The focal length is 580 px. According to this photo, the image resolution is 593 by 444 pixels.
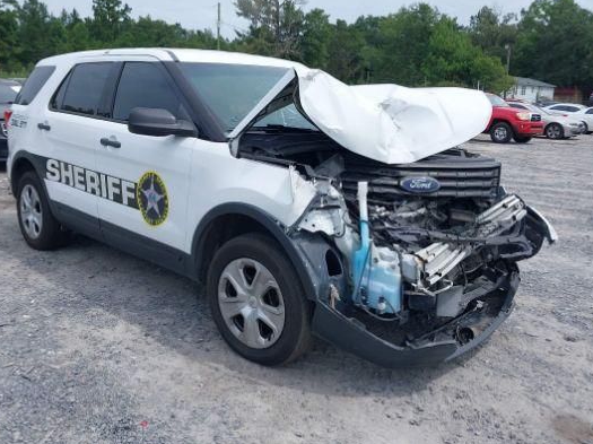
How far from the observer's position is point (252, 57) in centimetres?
476

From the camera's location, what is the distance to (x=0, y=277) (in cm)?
489

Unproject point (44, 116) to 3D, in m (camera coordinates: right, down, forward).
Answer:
(-2.28, -0.95, 5.15)

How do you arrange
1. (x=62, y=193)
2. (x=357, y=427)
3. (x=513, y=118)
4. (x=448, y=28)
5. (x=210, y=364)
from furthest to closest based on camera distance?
1. (x=448, y=28)
2. (x=513, y=118)
3. (x=62, y=193)
4. (x=210, y=364)
5. (x=357, y=427)

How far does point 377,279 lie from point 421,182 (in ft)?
2.32

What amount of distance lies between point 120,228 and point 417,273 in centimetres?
237

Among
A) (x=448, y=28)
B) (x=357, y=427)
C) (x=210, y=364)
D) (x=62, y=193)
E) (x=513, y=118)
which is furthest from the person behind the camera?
(x=448, y=28)

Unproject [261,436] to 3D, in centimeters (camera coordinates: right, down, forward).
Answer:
(-17, 106, 289)

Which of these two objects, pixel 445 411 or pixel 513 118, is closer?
pixel 445 411

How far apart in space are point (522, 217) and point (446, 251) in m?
0.90

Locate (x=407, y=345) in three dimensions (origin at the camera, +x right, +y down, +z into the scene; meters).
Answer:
(0.58, 0.64, 3.05)

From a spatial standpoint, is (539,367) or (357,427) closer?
(357,427)

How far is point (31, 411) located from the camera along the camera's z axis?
3.02 meters

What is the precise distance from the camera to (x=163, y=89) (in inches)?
159

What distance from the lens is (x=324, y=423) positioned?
9.92ft

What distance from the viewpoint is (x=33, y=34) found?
2717 inches

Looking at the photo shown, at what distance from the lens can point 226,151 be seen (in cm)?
351

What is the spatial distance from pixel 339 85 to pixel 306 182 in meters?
0.80

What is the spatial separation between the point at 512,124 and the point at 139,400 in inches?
735

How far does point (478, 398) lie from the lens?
331cm

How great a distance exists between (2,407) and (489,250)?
2.86 meters

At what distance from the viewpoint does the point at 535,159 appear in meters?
15.1

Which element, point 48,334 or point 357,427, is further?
point 48,334
